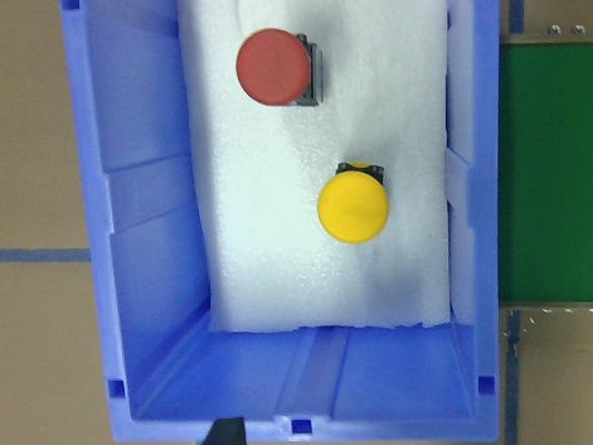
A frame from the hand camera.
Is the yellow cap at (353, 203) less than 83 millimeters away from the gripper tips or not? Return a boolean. False
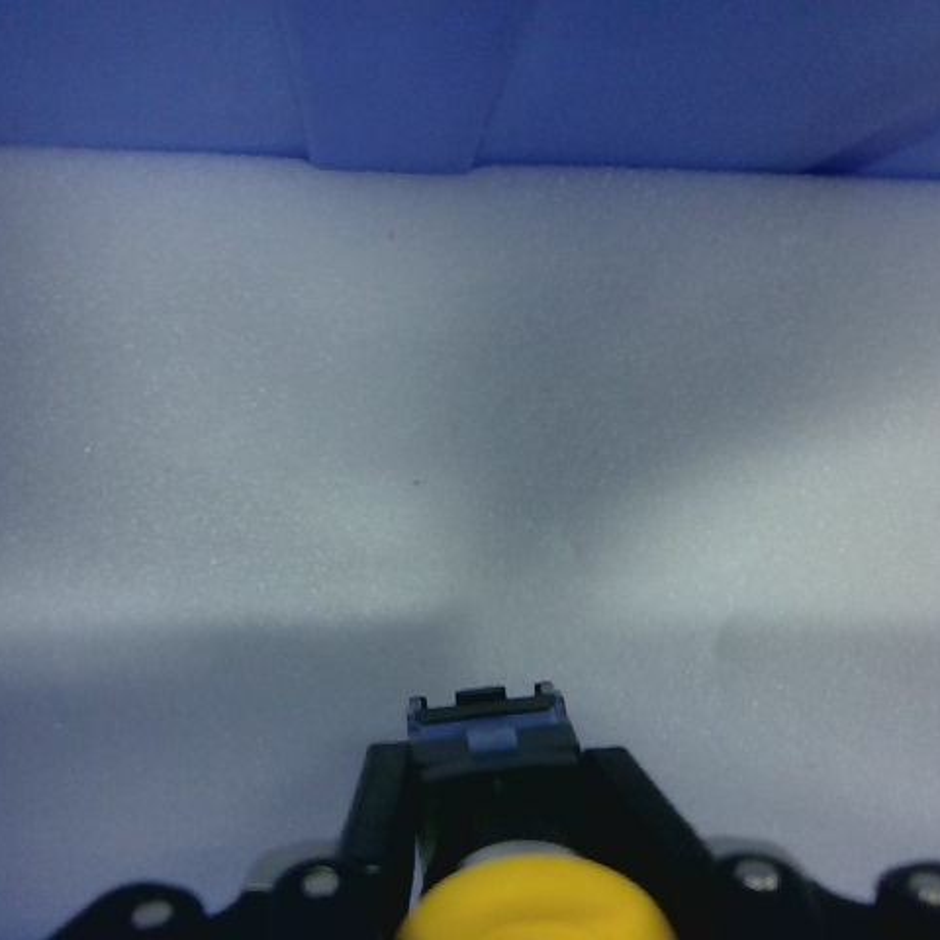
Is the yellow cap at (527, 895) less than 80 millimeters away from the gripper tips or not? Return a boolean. True
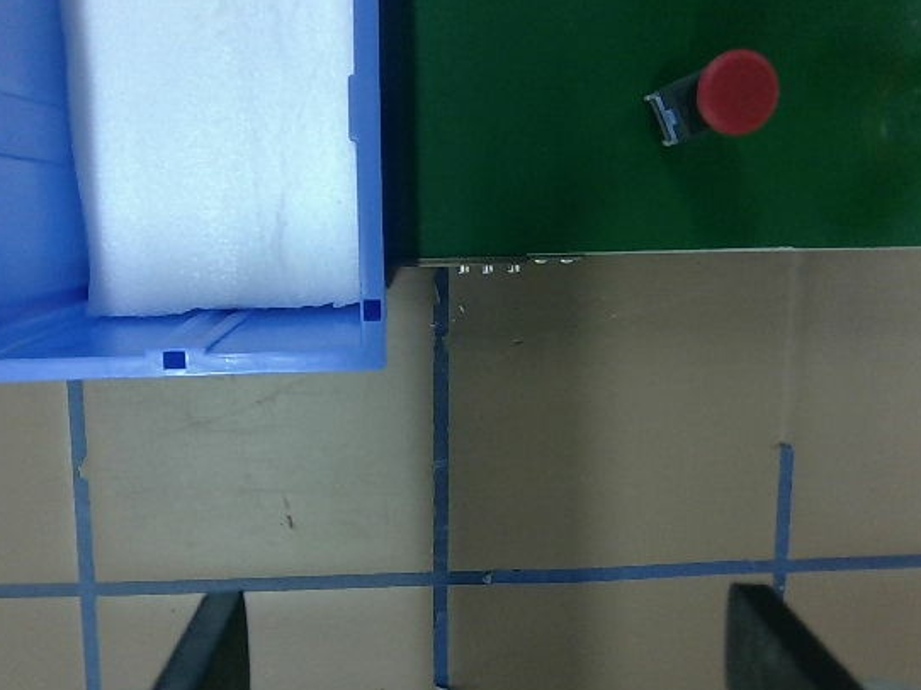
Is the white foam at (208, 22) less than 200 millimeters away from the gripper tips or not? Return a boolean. False
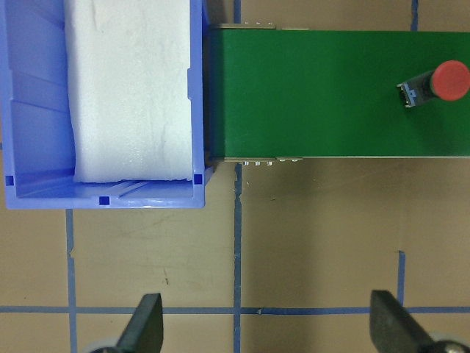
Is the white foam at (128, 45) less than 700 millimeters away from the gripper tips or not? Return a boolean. True
